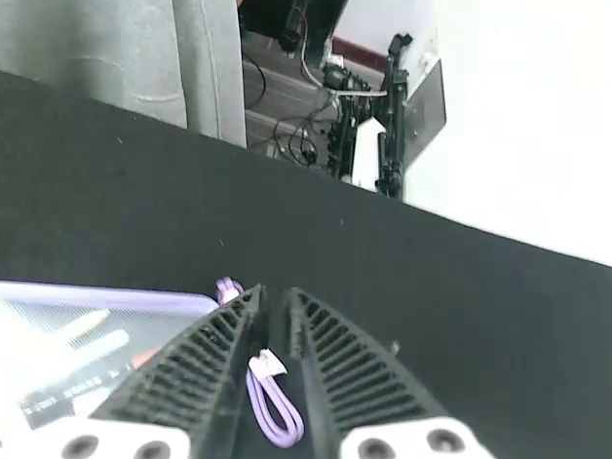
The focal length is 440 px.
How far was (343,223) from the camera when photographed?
0.452 meters

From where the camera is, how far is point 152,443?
0.075 m

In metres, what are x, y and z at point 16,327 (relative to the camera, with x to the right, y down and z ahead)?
(-0.219, 0.074, 0.335)

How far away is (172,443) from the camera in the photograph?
0.244ft

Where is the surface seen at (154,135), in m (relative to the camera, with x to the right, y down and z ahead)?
(-0.153, -0.094, 0.445)

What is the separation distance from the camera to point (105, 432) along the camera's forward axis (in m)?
0.076

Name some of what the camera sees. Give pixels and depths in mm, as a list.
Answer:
- pouch (85, 332): 345 mm

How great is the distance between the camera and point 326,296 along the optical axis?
40.8cm

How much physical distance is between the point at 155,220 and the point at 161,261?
4.1cm

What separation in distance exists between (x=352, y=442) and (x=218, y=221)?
355mm

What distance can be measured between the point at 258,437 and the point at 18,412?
0.171 meters

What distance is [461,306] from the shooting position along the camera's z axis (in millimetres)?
444

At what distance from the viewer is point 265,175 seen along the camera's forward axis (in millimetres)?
456

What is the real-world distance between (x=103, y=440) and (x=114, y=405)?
0.011 meters

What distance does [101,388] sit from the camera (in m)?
0.330
